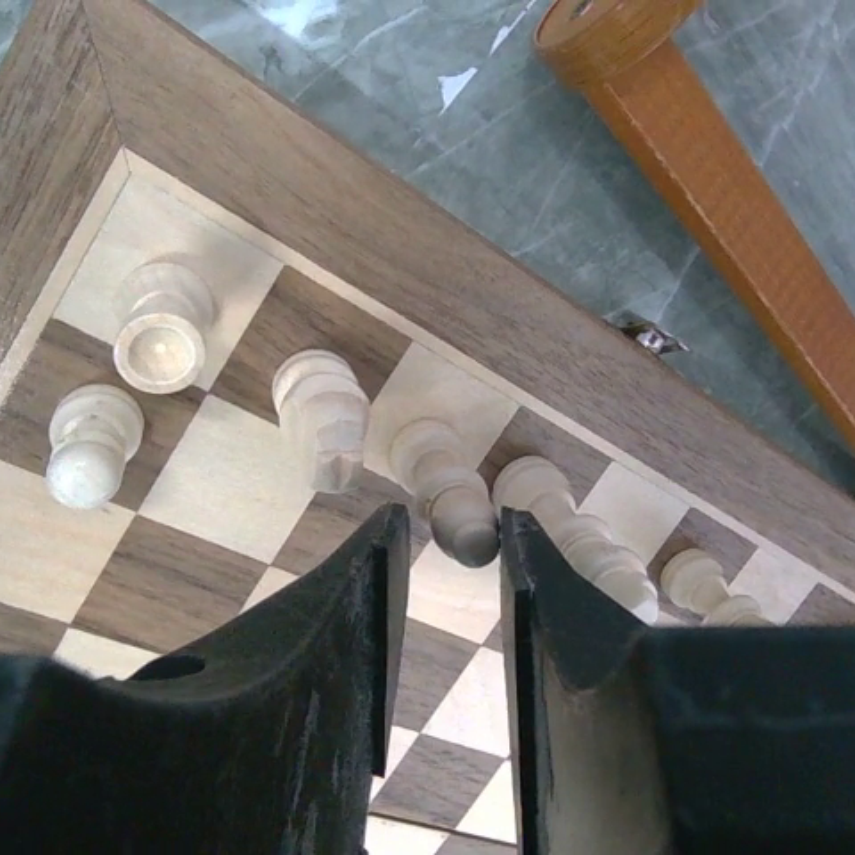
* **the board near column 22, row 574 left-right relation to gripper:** left
